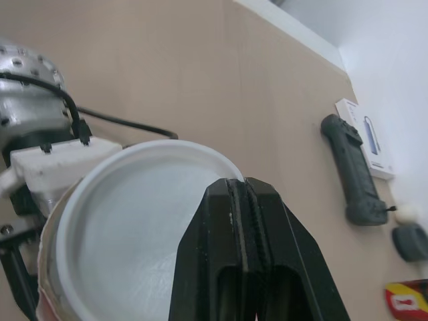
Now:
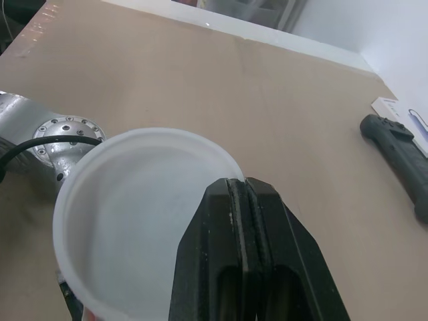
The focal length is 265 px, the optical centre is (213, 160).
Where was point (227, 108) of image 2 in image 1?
[201, 76]
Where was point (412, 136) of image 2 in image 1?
[361, 143]
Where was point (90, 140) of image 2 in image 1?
[48, 85]
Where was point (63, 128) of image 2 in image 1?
[14, 63]
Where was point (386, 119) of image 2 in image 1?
[345, 122]
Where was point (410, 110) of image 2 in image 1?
[365, 117]
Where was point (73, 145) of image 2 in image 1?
[25, 86]
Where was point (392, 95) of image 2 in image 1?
[354, 99]
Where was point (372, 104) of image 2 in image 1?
[336, 104]
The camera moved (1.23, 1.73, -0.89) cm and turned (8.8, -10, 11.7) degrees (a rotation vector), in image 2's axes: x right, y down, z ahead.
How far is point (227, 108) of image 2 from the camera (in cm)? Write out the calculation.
Match in image 1: (201, 76)
Lens distortion: small
With the camera's turn undone = (201, 76) rotated by (-8.8, 10, -11.7) degrees = (235, 118)
Shift in y = 118 - 108 = 10 px
Pixels from centre = 118 - 160 = -42 px
Depth = (focal length * move down - pixels from centre * move ahead) / shift = (265 * 1.73 - (-42) * (-0.89)) / 10 = (458.45 - 37.38) / 10 = 421.07 / 10 = 42.1 cm
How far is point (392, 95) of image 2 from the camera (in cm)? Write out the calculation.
Match in image 1: (354, 99)
Lens distortion: small
With the camera's turn undone = (354, 99) rotated by (-8.8, 10, -11.7) degrees = (400, 102)
Shift in x = 400 - 392 = 8 px, too small to triangulate
Depth ≈ 64.9 cm
